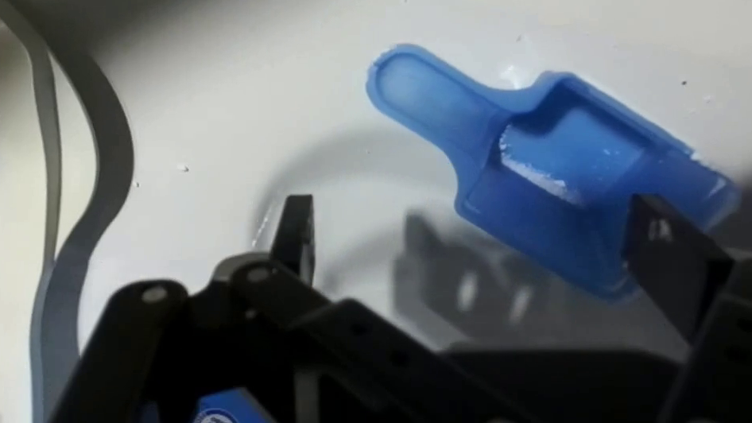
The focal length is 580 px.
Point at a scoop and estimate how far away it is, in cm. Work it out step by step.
Pixel: (552, 149)
Edge pixels: (492, 235), (586, 83)
Apparent span = √((586 − 492)² + (235 − 83)²) = 179 px
Real span ≈ 6.8 cm
Depth = focal length × real span ÷ apparent span = 580 × 6.8 ÷ 179 = 22.0 cm
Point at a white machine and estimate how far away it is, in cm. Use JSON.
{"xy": [132, 10], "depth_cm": 23.9}
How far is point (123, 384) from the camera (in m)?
0.086
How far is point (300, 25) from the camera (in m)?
0.232
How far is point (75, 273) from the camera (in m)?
0.290
